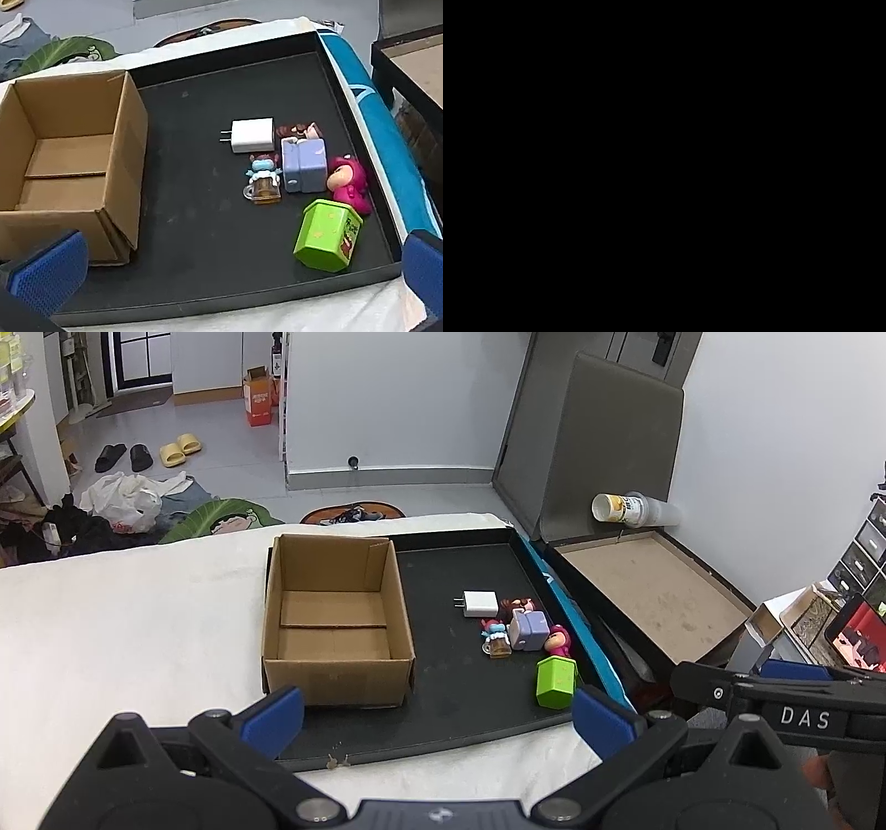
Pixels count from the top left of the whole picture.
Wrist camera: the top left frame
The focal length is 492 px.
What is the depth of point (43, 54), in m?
1.589
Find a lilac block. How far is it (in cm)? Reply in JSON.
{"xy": [305, 167], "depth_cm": 48.3}
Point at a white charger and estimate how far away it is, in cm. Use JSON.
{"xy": [254, 134], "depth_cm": 54.9}
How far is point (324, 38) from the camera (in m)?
0.694
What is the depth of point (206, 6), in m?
1.700
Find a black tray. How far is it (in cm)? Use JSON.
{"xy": [217, 291], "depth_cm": 43.9}
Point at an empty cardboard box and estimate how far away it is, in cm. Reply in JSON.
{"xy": [58, 164], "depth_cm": 56.8}
